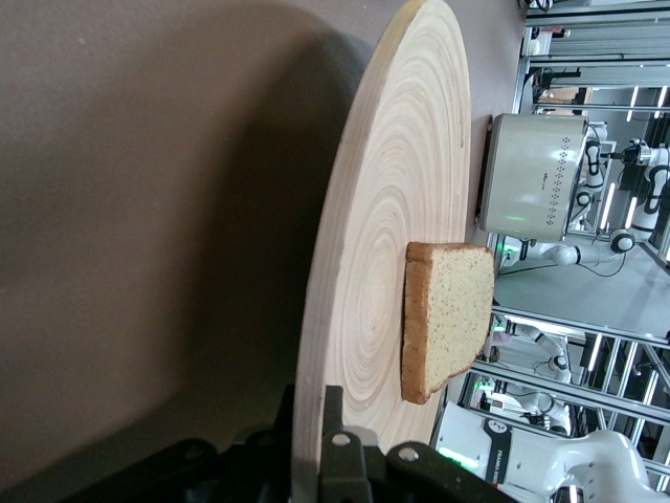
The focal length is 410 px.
For this image, determine the depth of the point at [419, 407]. I need it in inches.
13.1 inches

The point at [196, 242] is how far from the camera in inches?
5.1 inches

Let me know whether the point at [196, 44] is farther from the camera than 8 inches.
no

How far is the point at [196, 44] from the point at [196, 242] in inches?
2.3 inches

For this image, determine the depth of the point at [249, 289]. I need it in inches.
6.2 inches

depth from camera for the point at [351, 235]
I need it in inches.
7.4 inches

Is it the point at [540, 440] or the point at [232, 109] that's closer to the camera?
the point at [232, 109]

